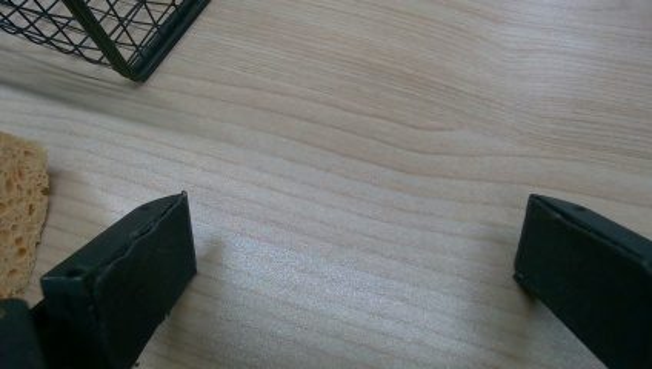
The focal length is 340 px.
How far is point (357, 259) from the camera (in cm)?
9.6
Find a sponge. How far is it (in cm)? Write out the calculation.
Location: (19, 208)
Edge pixels: (24, 139), (24, 291)
Span in the image = 291 - 139 = 152 px
Actual span ~ 4.3 cm
Distance = focal length * actual span / span in the image = 340 * 4.3 / 152 = 9.6 cm
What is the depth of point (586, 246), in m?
0.07
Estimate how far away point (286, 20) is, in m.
0.14
